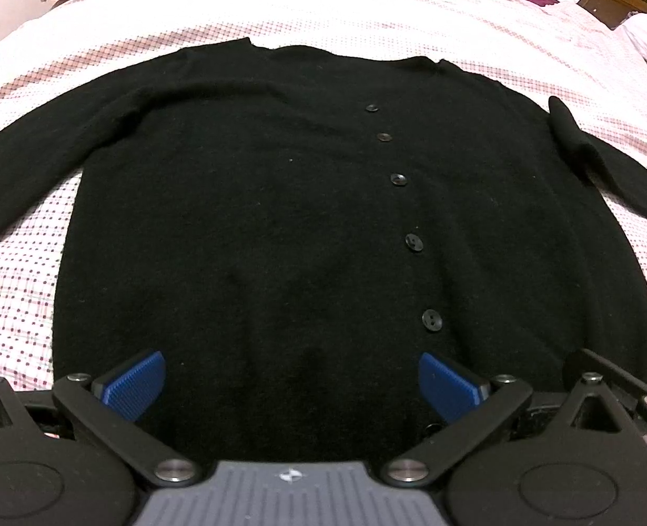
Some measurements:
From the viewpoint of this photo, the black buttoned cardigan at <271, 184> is 25.5 cm away.
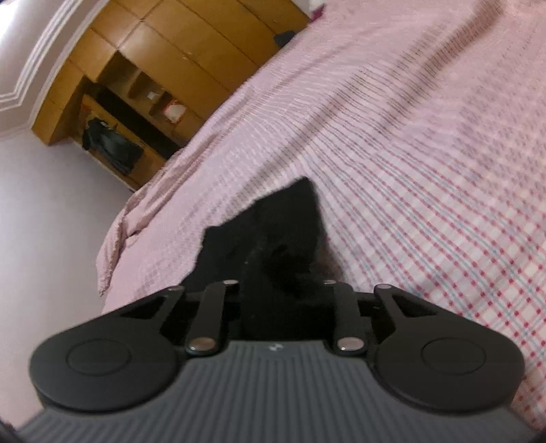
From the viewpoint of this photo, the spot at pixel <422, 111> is 16.0 cm away.
